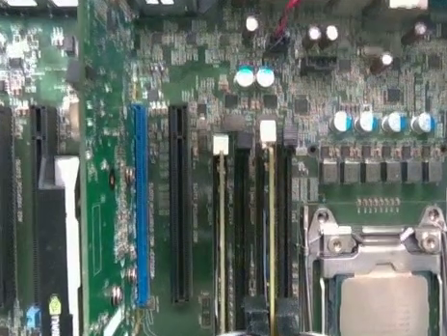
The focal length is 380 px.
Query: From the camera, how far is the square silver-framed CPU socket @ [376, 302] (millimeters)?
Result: 177 millimeters
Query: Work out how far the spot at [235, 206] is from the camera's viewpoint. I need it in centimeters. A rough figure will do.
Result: 18 centimeters
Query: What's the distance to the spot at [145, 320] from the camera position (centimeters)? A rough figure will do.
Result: 18 centimeters
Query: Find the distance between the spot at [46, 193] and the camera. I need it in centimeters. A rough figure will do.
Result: 11 centimeters
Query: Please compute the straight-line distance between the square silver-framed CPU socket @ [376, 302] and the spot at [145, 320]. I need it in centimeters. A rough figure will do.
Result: 11 centimeters
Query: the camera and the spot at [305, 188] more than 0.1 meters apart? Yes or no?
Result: yes
